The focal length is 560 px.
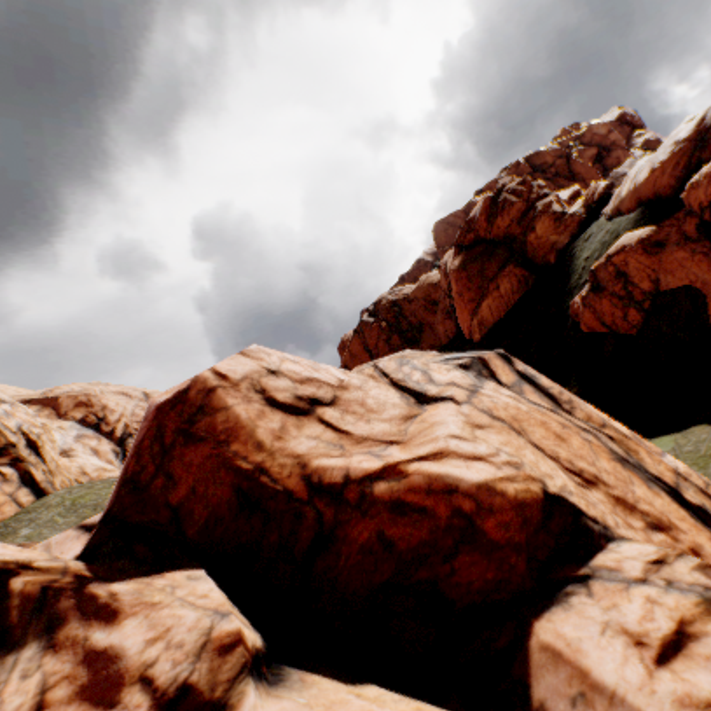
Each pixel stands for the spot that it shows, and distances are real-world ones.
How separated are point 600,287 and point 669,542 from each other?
2081 centimetres

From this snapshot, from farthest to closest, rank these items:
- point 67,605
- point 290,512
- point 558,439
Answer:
1. point 558,439
2. point 290,512
3. point 67,605

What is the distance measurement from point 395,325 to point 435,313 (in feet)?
16.8

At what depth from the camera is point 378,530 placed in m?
7.36

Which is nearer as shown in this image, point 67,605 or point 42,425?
point 67,605

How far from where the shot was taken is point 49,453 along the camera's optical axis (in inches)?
2110

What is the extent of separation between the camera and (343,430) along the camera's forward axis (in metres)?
9.25

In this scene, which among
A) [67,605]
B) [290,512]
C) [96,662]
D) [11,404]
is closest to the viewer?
[96,662]

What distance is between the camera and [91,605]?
620 cm

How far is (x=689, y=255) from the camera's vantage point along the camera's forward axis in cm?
2358

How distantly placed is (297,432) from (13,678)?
4.63 metres

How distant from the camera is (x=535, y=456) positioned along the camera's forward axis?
357 inches

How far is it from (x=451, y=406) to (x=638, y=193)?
80.3 feet

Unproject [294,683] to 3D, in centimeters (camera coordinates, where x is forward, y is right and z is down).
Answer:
(599, -67, 365)

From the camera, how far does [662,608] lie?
6.29 m

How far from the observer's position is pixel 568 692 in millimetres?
5775

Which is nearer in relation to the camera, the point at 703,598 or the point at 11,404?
the point at 703,598

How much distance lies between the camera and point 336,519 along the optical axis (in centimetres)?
754

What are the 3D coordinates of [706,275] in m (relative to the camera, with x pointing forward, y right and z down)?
(22.75, 14.61, -3.26)

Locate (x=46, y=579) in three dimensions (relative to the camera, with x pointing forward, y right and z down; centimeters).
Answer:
(653, -358, 263)

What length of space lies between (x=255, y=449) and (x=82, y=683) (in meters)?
3.61

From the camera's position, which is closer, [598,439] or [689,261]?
[598,439]

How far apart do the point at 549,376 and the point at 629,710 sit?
1064 inches
